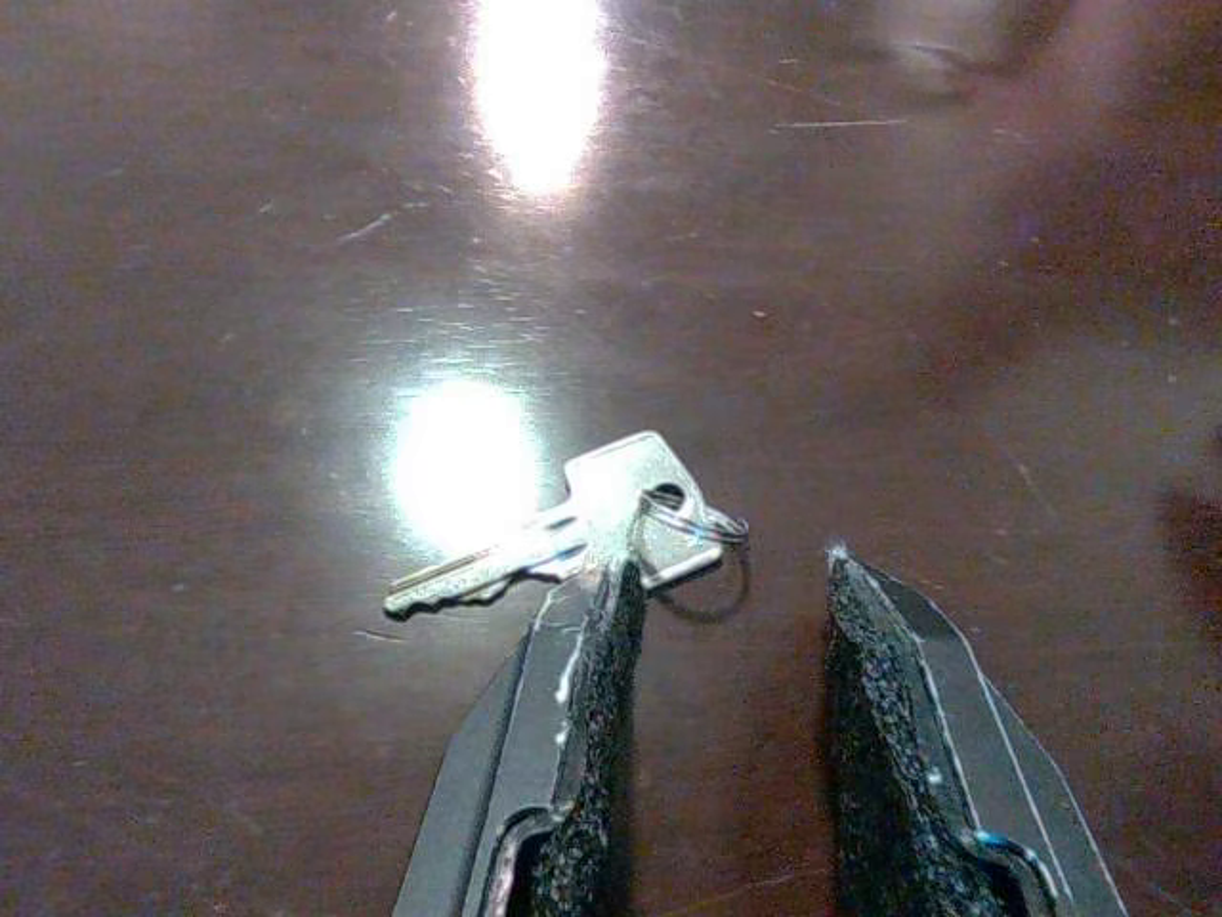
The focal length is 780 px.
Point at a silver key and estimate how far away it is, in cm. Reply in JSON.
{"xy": [600, 524], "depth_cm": 12.0}
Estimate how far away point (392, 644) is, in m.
0.11
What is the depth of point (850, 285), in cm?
15.6
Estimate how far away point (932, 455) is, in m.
0.13
